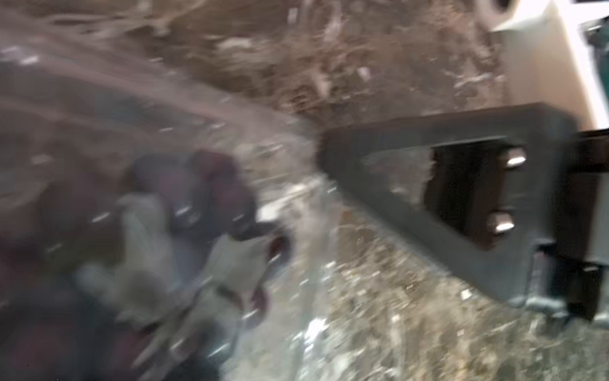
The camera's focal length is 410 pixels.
How far does point (x=474, y=225) lie from the point of view of this shot?
=> 126 millimetres
Say the depth of point (x=597, y=351).
=> 372 millimetres
Guess how far point (x=435, y=317) is from the lens.
=> 257 millimetres
Does point (x=16, y=129) sit beyond the 300 millimetres mark from the camera?
=> no
At what distance from the camera does point (x=605, y=58) appear?
=> 471 millimetres
